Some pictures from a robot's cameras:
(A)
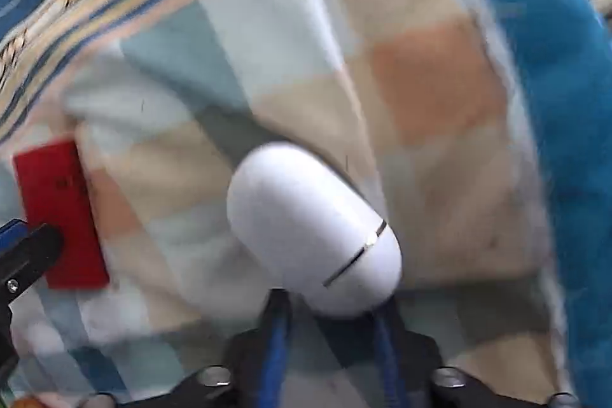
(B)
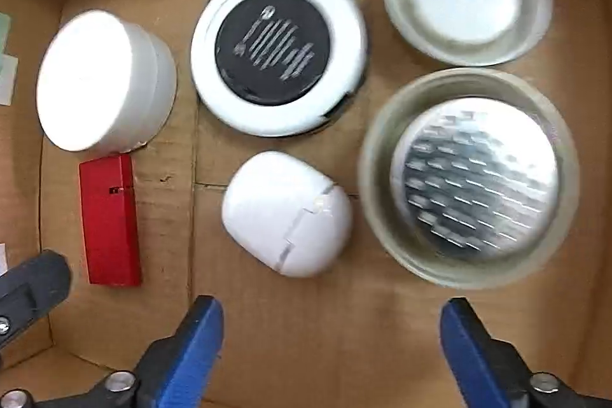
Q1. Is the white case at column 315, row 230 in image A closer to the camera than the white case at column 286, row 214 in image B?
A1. Yes

